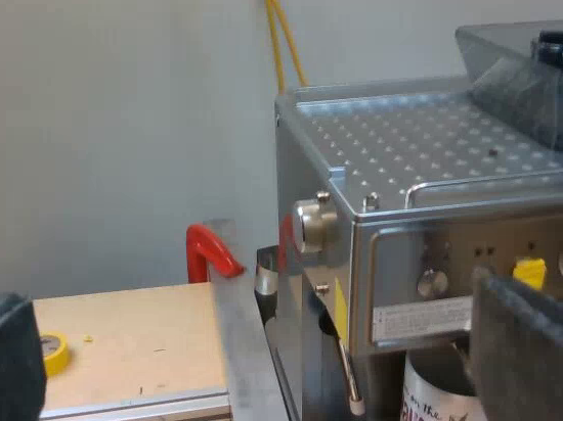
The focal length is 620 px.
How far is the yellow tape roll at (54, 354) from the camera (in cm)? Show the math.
Real span ≈ 4.9 cm
Edges: (54, 333), (59, 373)
Span in the image = √((59 − 54)² + (373 − 333)²) = 40 px
Depth = focal length × real span / span in the image = 620 × 4.9 / 40 = 76.0 cm
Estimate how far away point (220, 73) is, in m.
0.858
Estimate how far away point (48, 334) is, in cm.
74.2
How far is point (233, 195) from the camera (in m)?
0.945
